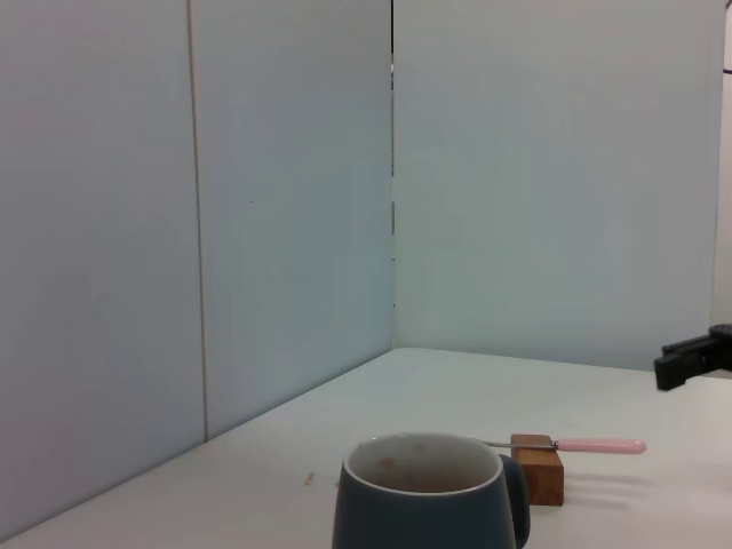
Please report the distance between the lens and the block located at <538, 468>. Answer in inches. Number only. 19.1
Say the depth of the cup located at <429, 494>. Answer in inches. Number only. 12.0
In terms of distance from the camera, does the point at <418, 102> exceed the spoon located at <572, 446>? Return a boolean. True
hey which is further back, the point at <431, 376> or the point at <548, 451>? point at <431, 376>
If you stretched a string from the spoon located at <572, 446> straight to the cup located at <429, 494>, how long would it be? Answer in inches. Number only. 10.3
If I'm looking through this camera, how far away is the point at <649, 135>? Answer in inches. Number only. 33.5
